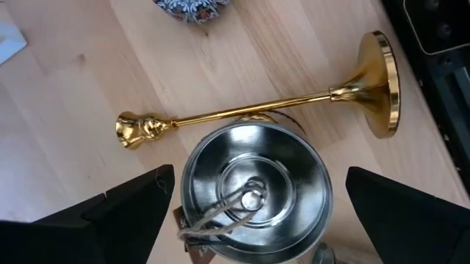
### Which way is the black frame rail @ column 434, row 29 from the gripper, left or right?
right

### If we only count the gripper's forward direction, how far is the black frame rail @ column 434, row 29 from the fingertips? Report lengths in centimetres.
6.3

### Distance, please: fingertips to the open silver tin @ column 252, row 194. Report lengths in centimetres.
1.7

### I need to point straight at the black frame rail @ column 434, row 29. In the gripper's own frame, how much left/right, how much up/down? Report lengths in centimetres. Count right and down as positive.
11.2, -6.7

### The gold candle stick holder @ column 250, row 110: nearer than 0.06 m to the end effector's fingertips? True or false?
False

